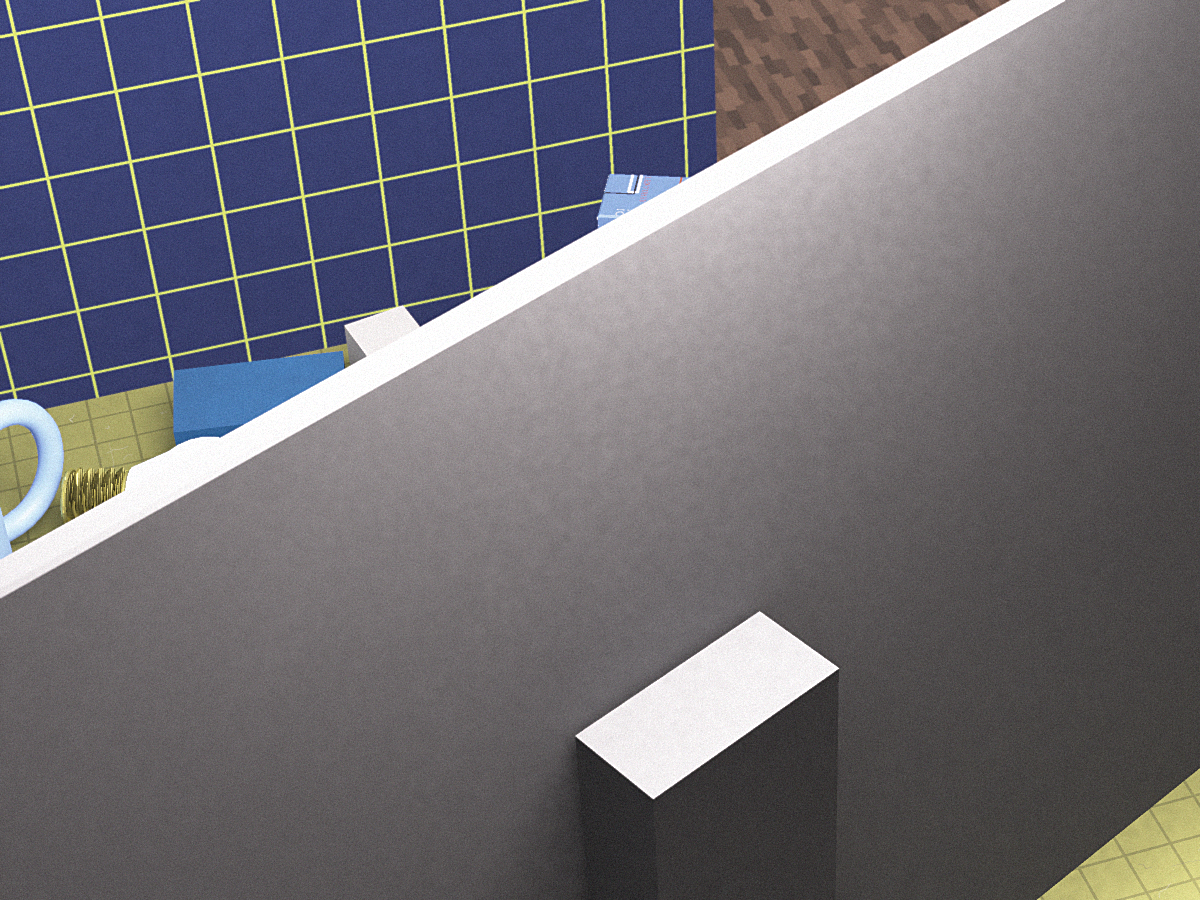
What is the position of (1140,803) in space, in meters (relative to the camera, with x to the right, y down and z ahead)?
(0.164, 0.107, 0.778)

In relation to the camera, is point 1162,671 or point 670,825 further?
point 1162,671

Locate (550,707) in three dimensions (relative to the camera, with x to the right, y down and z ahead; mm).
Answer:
(-10, 54, 544)

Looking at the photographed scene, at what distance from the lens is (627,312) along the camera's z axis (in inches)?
19.62

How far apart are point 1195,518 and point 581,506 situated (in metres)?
0.256

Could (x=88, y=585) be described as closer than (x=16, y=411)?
Yes

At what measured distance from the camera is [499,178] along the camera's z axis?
4.967ft

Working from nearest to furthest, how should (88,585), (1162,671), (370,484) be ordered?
(88,585) < (370,484) < (1162,671)

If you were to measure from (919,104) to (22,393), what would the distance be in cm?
106.2

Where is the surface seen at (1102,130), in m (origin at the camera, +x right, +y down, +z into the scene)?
(0.114, -0.072, 0.583)

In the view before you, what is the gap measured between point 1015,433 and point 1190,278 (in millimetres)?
65

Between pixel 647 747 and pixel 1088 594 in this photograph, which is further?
pixel 1088 594

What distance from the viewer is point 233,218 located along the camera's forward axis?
1.478 metres

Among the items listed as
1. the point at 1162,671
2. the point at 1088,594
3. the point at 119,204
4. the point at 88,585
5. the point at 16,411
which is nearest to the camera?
the point at 88,585

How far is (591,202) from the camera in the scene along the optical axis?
1544 mm

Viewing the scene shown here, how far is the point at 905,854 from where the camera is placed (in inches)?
27.10

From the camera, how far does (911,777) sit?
67.0cm

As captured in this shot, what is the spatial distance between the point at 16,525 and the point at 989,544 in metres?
0.488

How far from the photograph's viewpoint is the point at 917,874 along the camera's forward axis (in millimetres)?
699

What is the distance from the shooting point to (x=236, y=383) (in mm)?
1049

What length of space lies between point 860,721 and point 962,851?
0.093m

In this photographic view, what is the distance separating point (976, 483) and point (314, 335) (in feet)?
3.168

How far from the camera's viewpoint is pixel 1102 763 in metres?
0.746
